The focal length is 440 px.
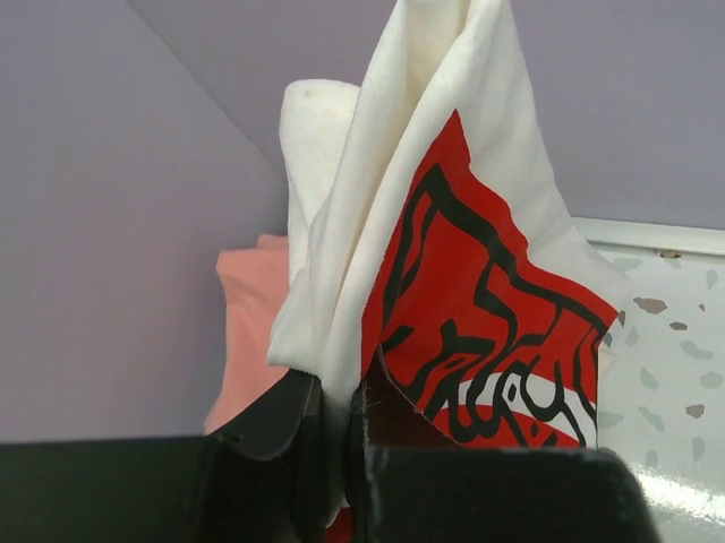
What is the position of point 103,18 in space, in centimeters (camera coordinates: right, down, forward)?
(-18.0, -17.4, 29.6)

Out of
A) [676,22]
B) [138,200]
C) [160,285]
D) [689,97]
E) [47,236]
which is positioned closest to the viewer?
[676,22]

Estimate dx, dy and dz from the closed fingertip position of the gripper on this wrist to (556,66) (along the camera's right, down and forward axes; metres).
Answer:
(0.111, -0.140, 0.093)

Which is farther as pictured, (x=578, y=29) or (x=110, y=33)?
(x=110, y=33)

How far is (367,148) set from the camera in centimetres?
9.2

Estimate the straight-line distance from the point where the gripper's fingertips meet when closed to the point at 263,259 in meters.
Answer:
0.24

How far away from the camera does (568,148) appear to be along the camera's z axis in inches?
11.93

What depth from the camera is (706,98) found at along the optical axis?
0.765ft

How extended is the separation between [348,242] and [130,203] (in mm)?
303

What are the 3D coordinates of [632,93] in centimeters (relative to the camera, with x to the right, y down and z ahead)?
(14.7, -10.2, 24.4)

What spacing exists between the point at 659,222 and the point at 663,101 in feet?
0.46

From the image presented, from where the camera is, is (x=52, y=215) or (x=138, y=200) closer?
(x=52, y=215)

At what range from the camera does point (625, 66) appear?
0.23 meters

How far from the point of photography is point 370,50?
27.6cm

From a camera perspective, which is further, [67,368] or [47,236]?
[67,368]

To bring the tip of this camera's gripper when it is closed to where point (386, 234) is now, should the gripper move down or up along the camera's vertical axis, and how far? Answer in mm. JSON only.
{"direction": "up", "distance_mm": 33}

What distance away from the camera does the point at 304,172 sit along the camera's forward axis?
129mm

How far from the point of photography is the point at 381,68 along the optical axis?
0.09 m

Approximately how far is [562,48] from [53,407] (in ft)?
1.29

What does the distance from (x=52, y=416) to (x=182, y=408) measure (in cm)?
11.8

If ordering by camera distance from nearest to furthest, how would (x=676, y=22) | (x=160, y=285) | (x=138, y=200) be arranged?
1. (x=676, y=22)
2. (x=138, y=200)
3. (x=160, y=285)

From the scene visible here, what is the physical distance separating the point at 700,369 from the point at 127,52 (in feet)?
1.51

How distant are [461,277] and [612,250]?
0.842 ft

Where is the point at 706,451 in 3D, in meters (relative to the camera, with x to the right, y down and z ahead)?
(0.216, 0.114, 0.281)

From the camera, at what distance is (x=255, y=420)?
8.0 centimetres

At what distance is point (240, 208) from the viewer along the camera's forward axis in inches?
17.42

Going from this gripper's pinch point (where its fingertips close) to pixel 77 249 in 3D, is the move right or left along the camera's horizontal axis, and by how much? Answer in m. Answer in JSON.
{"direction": "left", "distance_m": 0.195}
